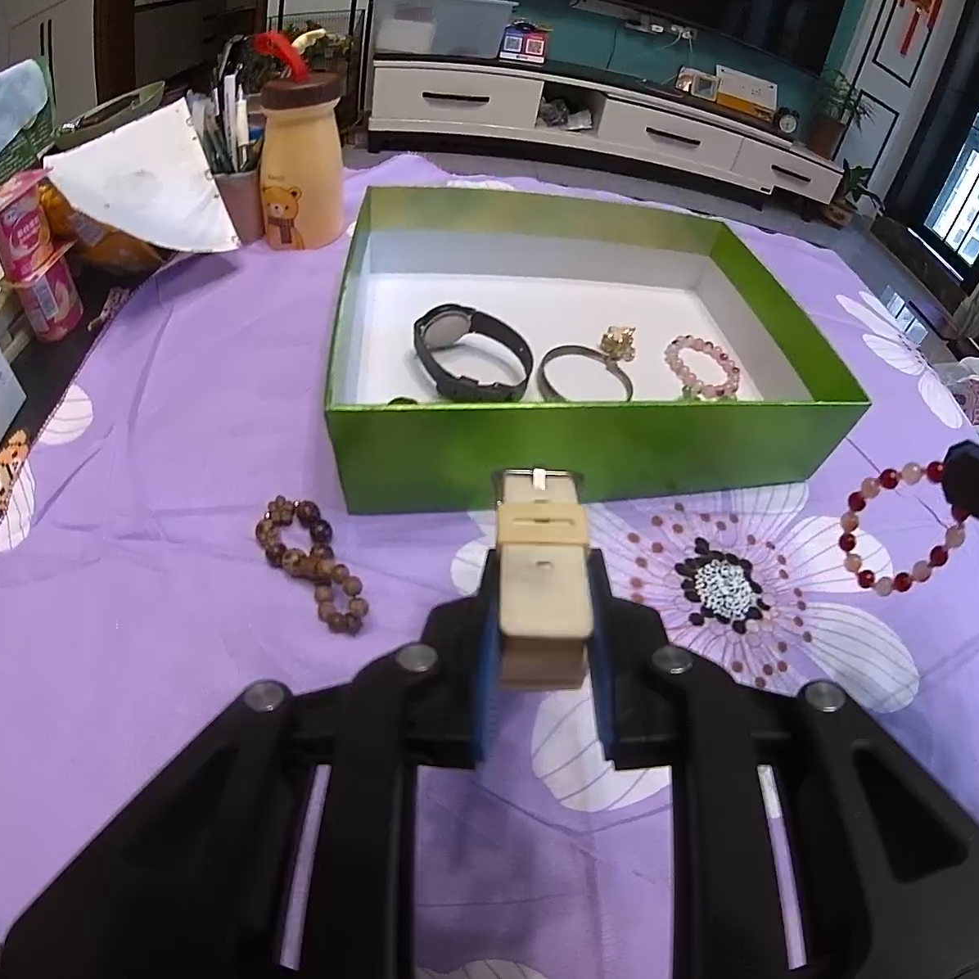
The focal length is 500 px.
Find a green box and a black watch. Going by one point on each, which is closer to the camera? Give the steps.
Green box: at (430, 456), depth ≈ 19.9 cm
Black watch: at (444, 322), depth ≈ 28.8 cm
Depths: 19.9 < 28.8
Answer: green box
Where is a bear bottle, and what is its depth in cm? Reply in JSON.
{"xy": [303, 149], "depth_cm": 29.8}
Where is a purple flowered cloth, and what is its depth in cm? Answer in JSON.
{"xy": [130, 607], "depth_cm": 16.2}
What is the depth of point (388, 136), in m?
1.557
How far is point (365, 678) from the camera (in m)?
0.073
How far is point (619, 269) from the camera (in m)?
0.384
